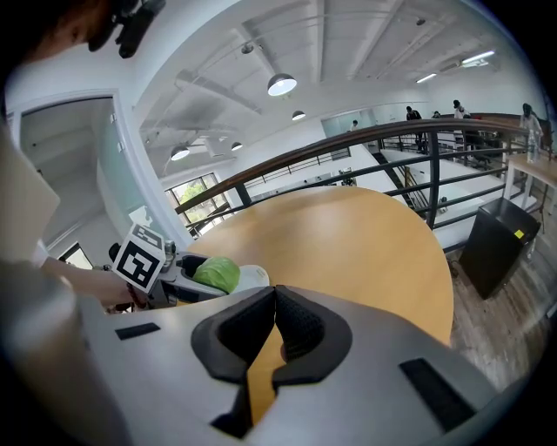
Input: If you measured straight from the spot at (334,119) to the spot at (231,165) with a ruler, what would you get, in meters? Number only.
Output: 5.58
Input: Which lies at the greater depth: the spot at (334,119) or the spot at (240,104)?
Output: spot at (334,119)
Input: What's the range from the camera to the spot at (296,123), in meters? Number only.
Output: 5.21
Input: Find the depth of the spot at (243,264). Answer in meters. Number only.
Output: 0.35
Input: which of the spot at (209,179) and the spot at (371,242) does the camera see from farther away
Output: spot at (209,179)
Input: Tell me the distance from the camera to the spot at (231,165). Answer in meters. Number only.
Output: 6.53
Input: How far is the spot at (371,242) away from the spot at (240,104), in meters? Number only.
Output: 5.49
